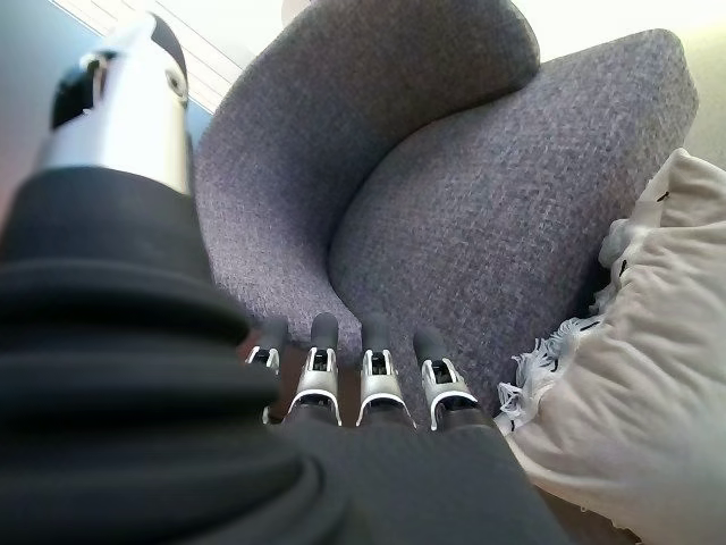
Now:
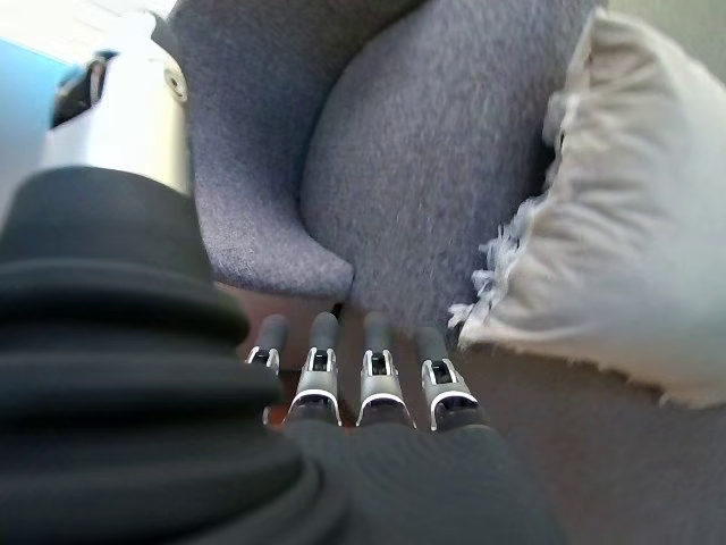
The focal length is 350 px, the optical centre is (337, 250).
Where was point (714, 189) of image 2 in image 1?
out of view
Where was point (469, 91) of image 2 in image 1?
[530, 193]
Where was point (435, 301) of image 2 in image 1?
hidden
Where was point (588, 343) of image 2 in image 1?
[616, 502]
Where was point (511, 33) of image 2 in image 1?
[584, 149]
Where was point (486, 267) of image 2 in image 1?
[514, 379]
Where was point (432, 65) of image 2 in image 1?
[496, 159]
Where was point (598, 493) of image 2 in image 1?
out of view
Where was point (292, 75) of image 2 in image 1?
[354, 133]
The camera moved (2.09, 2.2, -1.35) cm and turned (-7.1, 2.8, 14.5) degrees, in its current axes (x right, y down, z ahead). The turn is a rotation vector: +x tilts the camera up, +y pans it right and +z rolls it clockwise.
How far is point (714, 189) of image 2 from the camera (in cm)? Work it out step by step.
Same point in image 1: out of view, so can't triangulate
Depth by eye ≈ 34.8 cm
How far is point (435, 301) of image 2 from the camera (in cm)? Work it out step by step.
Same point in image 1: hidden, so can't triangulate
Depth by eye ≈ 45.8 cm
